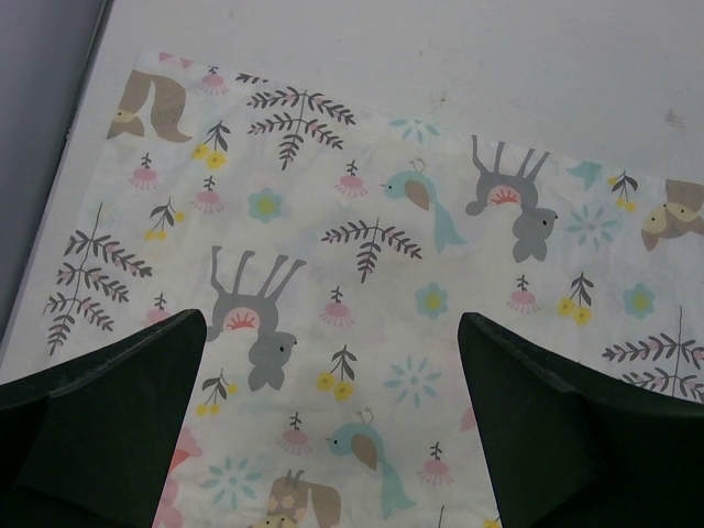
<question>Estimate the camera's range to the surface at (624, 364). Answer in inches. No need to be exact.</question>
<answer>13 in</answer>
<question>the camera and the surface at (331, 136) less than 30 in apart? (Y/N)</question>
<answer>Y</answer>
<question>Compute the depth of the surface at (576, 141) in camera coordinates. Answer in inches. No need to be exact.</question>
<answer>14 in</answer>
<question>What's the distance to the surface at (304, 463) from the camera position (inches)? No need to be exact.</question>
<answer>12 in</answer>
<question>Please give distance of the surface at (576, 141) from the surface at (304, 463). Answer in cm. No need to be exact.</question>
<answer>33 cm</answer>
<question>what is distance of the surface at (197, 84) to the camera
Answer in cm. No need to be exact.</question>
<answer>35 cm</answer>
